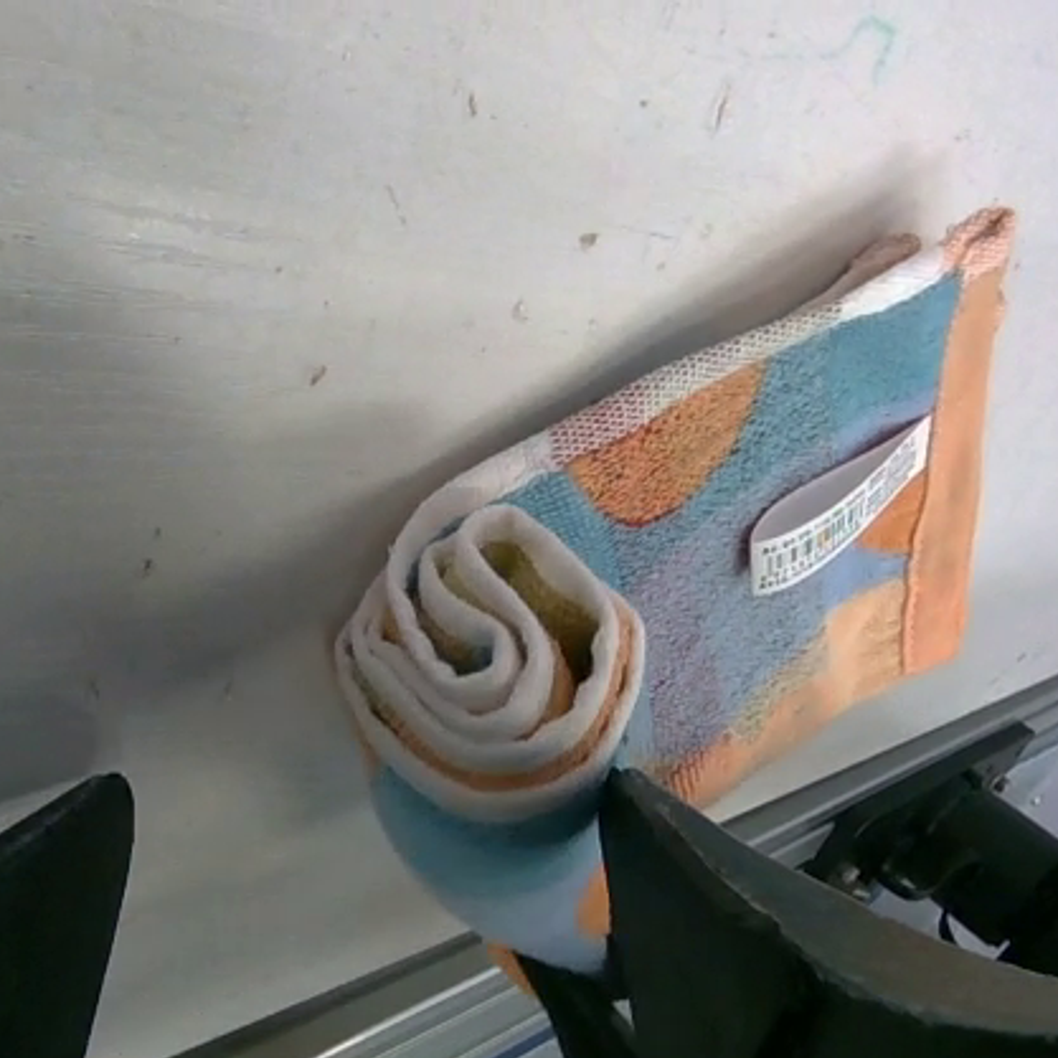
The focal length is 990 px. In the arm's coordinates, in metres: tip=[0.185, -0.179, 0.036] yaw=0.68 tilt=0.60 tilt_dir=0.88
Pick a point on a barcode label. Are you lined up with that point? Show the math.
Barcode label: at (820, 518)
Going straight down, the gripper lands at: (273, 664)
Offset right in the picture: about 0.112 m
Offset up in the picture: about 0.000 m
Picture right, in the arm's axes = (cos(yaw), sin(yaw)) = (cos(0.68), sin(0.68)) = (0.778, 0.629)
Picture up, in the arm's axes = (-sin(yaw), cos(yaw)) = (-0.629, 0.778)
Move = offset right * picture right + offset up * picture up = 0.112 * (0.778, 0.629) + 0.000 * (-0.629, 0.778) = (0.087, 0.070) m
New position = tip + move = (0.185, -0.179) + (0.087, 0.070) = (0.272, -0.109) m
Length of the move = sqrt(0.087^2 + 0.070^2) = 0.112 m
Lined up (within 0.02 m)? 0.112 >= 0.02, so no
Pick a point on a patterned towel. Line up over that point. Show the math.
Patterned towel: at (567, 622)
Going straight down, the gripper lands at: (273, 664)
Offset right in the picture: about 0.034 m
Offset up in the picture: about 0.016 m
Picture right, in the arm's axes = (cos(yaw), sin(yaw)) = (cos(0.68), sin(0.68)) = (0.778, 0.629)
Picture up, in the arm's axes = (-sin(yaw), cos(yaw)) = (-0.629, 0.778)
Move = offset right * picture right + offset up * picture up = 0.034 * (0.778, 0.629) + 0.016 * (-0.629, 0.778) = (0.016, 0.034) m
New position = tip + move = (0.185, -0.179) + (0.016, 0.034) = (0.201, -0.145) m
Length of the move = sqrt(0.016^2 + 0.034^2) = 0.038 m
Lined up already (within 0.02 m)? 0.038 >= 0.02, so no
